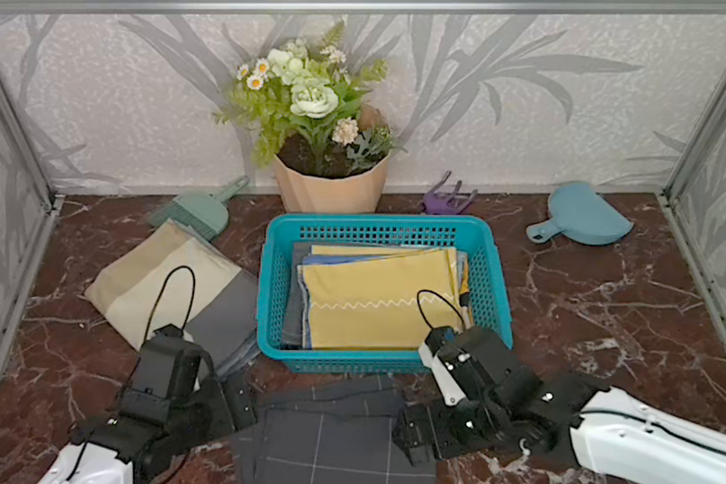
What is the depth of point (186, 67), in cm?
107.3
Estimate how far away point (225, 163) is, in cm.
122.6
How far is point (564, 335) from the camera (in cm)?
104.2
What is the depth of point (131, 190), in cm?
126.1
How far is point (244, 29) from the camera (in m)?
1.02
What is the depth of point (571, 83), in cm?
110.7
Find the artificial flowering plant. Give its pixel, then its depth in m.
(301, 103), 0.913 m
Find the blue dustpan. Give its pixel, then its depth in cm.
(577, 211), 120.2 cm
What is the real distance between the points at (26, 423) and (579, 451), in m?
0.75
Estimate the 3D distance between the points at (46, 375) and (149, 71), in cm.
50.5
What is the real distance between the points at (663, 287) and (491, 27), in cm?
51.3
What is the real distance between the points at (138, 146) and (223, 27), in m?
0.30
